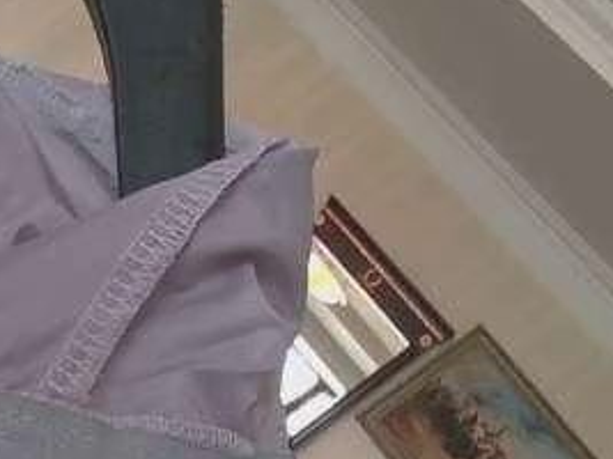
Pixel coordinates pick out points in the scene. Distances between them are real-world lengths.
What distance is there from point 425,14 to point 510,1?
0.582m

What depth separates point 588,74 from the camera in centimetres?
305.8

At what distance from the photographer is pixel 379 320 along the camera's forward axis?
3724 millimetres

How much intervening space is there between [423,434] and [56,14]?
2.563m

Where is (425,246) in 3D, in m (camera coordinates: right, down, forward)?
(0.474, 0.082, 3.878)

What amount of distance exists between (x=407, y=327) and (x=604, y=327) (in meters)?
0.750

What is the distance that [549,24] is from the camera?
3034mm

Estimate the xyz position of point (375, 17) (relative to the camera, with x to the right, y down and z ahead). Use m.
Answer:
(0.266, -0.880, 4.067)

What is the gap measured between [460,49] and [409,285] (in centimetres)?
91.0

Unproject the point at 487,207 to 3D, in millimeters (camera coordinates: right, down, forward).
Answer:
(720, -74, 3922)

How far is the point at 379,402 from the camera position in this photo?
143.77 inches

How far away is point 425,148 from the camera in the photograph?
13.180 ft

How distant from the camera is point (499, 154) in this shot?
392.7 centimetres

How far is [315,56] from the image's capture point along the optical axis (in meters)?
4.183

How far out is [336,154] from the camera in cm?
399.6

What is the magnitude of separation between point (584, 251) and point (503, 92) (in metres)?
0.731

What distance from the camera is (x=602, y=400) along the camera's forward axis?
3.650 metres
